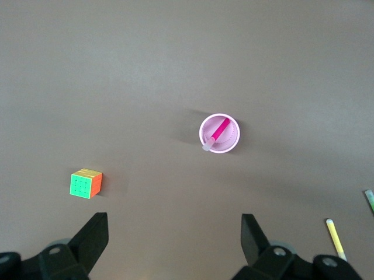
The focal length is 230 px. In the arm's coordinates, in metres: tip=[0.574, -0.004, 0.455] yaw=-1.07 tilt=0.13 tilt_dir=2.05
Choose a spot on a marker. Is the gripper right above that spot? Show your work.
Marker: pixel (220, 129)
Spot straight below the gripper: (207, 150)
Offset right in the image ≈ 0.036 m
Offset up in the image ≈ 0.060 m
Image right, in the arm's axes = (cos(yaw), sin(yaw)) = (cos(-1.07), sin(-1.07)) = (0.480, -0.877)
Image up, in the arm's axes = (-sin(yaw), cos(yaw)) = (0.877, 0.480)
Move = offset right × image right + offset up × image up = 0.036 × (0.480, -0.877) + 0.060 × (0.877, 0.480) = (0.070, -0.003) m
Target = tip + move = (0.574, -0.004) + (0.070, -0.003) = (0.644, -0.007) m
Distance to move = √(0.070² + (-0.003)²) = 0.070 m
Lined up (within 0.02 m)? 0.070 ≥ 0.02, so no
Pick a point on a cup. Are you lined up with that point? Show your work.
Cup: pixel (234, 140)
Spot straight below the gripper: (207, 150)
Offset right in the image ≈ 0.068 m
Offset up in the image ≈ 0.035 m
Image right, in the arm's axes = (cos(yaw), sin(yaw)) = (cos(-1.07), sin(-1.07)) = (0.480, -0.877)
Image up, in the arm's axes = (-sin(yaw), cos(yaw)) = (0.877, 0.480)
Move = offset right × image right + offset up × image up = 0.068 × (0.480, -0.877) + 0.035 × (0.877, 0.480) = (0.063, -0.043) m
Target = tip + move = (0.574, -0.004) + (0.063, -0.043) = (0.637, -0.047) m
Distance to move = √(0.063² + (-0.043)²) = 0.076 m
Lined up (within 0.02 m)? 0.076 ≥ 0.02, so no
